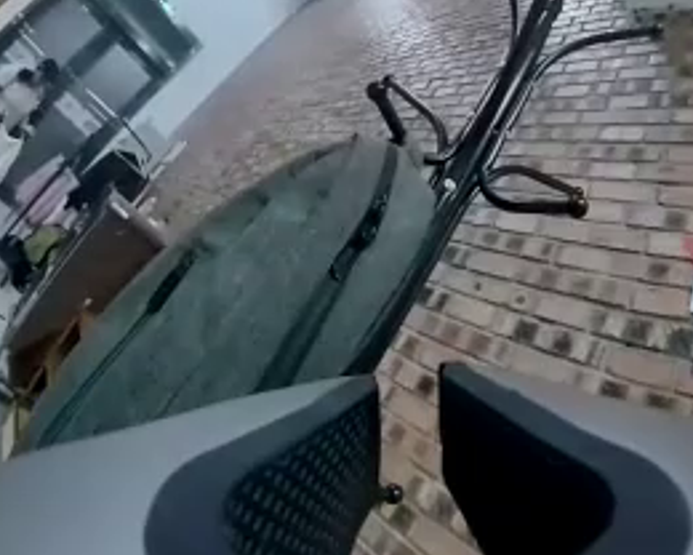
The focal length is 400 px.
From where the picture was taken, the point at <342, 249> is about 222 mm away.
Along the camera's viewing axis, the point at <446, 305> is 908 mm out.
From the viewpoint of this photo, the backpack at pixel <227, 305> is 201 mm away.
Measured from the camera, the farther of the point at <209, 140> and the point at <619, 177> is the point at <209, 140>.
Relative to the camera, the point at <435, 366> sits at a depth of 849 mm.
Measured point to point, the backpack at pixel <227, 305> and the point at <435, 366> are 714 mm apart.
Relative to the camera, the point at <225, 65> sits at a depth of 4448 mm.
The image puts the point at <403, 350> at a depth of 922 mm.
